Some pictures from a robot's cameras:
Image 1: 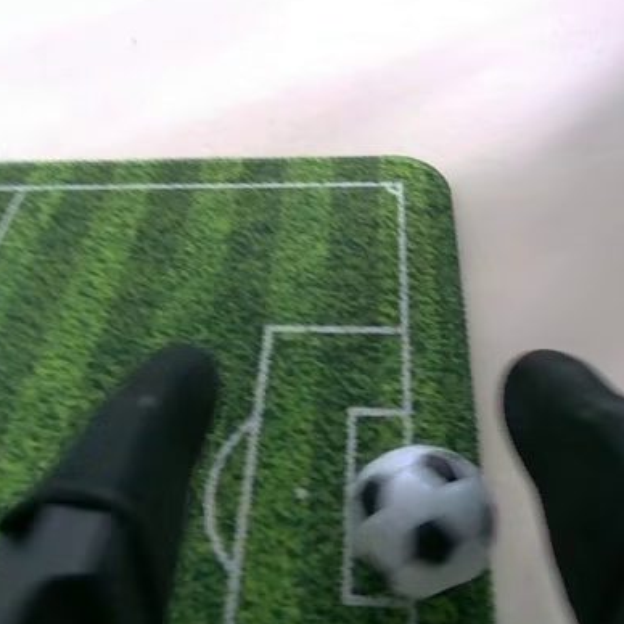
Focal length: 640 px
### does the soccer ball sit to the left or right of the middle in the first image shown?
right

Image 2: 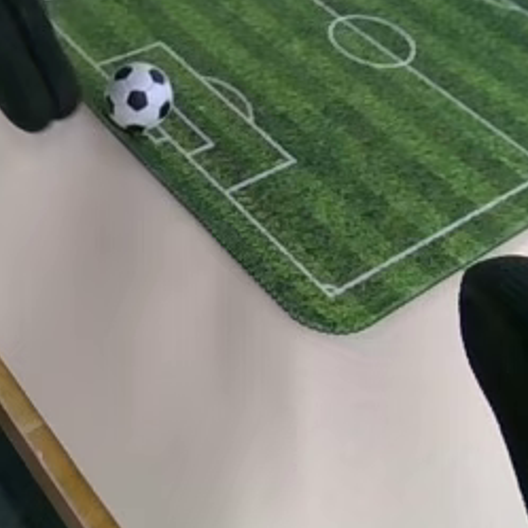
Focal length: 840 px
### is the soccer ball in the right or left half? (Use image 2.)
left

